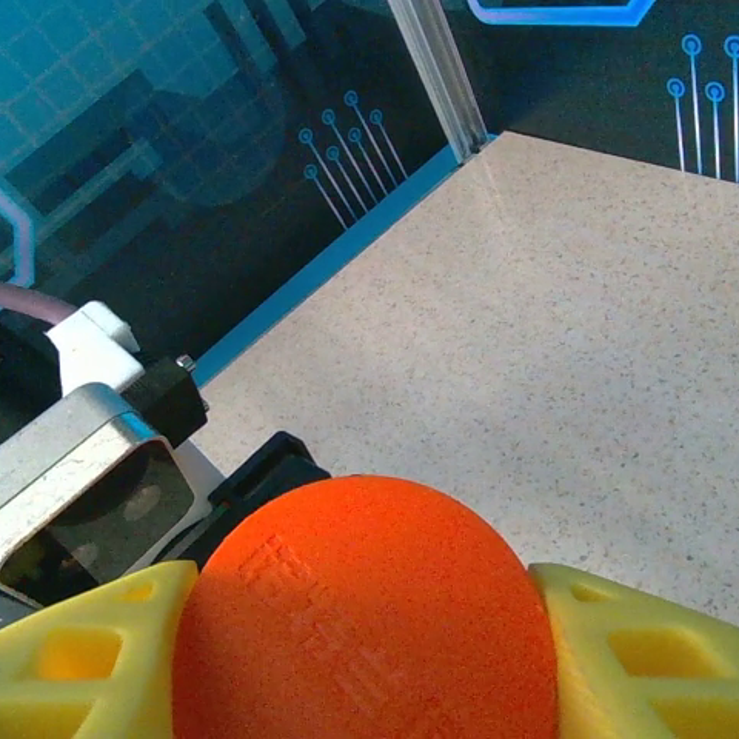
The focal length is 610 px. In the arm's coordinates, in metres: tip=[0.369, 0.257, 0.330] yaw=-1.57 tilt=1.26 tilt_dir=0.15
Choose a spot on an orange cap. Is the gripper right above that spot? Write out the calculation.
Orange cap: pixel (364, 608)
Going straight down, the gripper lands at: (366, 599)
Error right in the picture ≈ 0.006 m
Error up in the picture ≈ -0.008 m
Picture right, in the arm's axes = (cos(yaw), sin(yaw)) = (cos(-1.57), sin(-1.57)) = (0.001, -1.000)
Picture up, in the arm's axes = (-sin(yaw), cos(yaw)) = (1.000, 0.001)
Move = error right * picture right + error up * picture up = 0.006 * (0.001, -1.000) + (-0.008) * (1.000, 0.001) = (-0.008, -0.006) m
New position = tip + move = (0.369, 0.257) + (-0.008, -0.006) = (0.361, 0.251) m
Distance to move = sqrt((-0.008)^2 + (-0.006)^2) = 0.010 m
Lined up (within 0.02 m)? 0.010 < 0.02, so yes
